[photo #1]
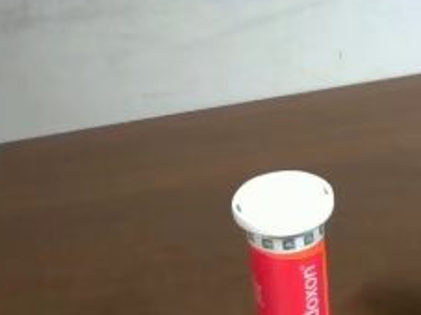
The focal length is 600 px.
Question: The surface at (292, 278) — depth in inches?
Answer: Somewhere near 7.8 in.

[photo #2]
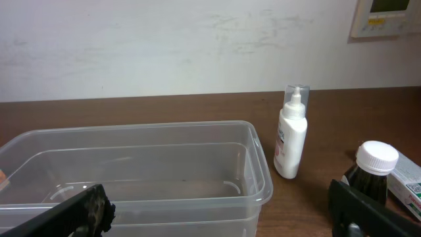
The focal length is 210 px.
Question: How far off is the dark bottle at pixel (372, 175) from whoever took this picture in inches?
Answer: 8.0 in, roughly.

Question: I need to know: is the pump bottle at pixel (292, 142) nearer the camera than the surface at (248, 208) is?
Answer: nope

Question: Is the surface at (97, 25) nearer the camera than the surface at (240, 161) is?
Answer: nope

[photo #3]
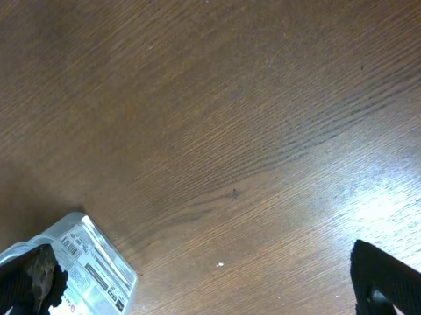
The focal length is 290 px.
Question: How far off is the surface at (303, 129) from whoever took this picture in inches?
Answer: I'd say 11.1 in.

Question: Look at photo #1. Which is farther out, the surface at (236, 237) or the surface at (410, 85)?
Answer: The surface at (410, 85) lies farther out.

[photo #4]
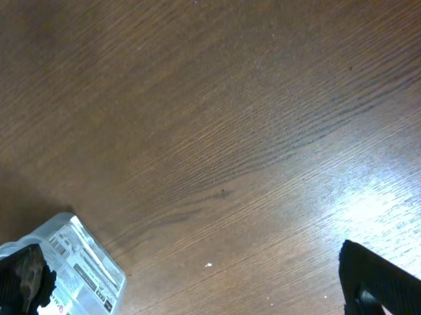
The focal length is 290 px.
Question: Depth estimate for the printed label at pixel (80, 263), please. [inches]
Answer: Approximately 10.1 in.

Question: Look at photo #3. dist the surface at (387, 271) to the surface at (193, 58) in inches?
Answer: They're about 9.4 in apart.

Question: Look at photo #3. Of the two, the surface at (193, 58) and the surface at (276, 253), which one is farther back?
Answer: The surface at (276, 253).

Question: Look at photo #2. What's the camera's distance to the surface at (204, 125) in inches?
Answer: It's 11.2 in away.

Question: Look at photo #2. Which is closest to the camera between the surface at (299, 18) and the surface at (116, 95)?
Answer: The surface at (299, 18), by the look of it.

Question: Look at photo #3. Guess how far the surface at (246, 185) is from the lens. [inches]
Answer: Close to 11.6 in.

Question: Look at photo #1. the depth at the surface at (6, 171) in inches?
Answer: Depth: 22.8 in.

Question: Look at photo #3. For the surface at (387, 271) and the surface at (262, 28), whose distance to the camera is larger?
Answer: the surface at (262, 28)

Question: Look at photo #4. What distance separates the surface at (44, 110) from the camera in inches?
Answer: Depth: 10.9 in.

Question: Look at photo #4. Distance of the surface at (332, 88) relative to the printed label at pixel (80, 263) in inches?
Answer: Approximately 11.3 in.

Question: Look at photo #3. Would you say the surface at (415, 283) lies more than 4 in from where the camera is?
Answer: nope

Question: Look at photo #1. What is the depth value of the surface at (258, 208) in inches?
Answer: About 7.8 in from the camera.

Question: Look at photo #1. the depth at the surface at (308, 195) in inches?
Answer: It's 7.9 in away.

